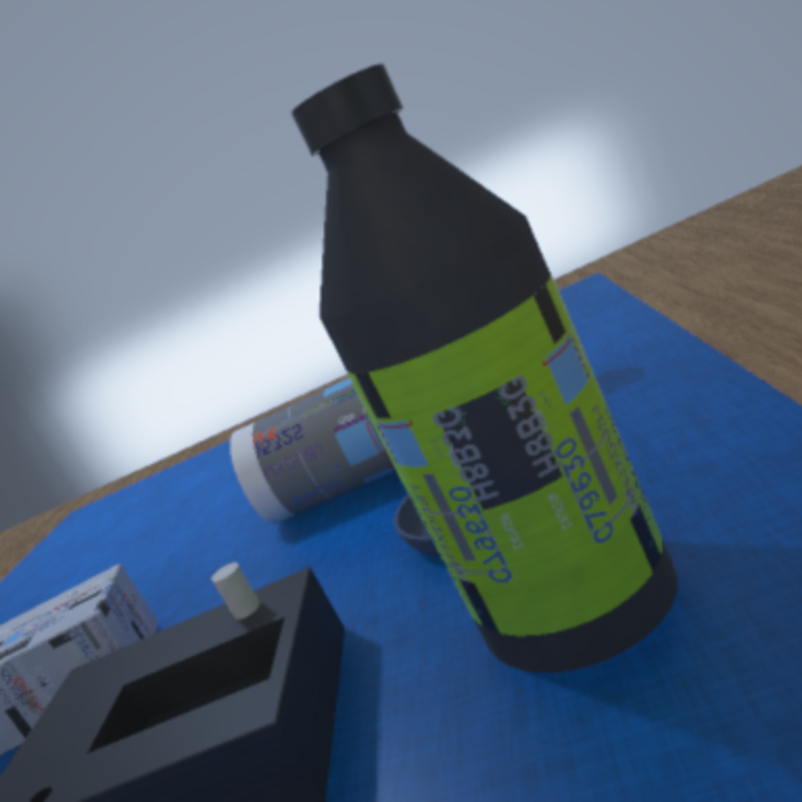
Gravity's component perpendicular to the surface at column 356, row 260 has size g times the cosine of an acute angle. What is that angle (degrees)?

59 deg

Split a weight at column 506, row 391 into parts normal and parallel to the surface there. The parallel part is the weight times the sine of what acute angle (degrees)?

90 deg

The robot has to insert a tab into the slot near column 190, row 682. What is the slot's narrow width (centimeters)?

3.6 cm

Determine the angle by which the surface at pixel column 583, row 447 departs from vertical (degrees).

0 deg

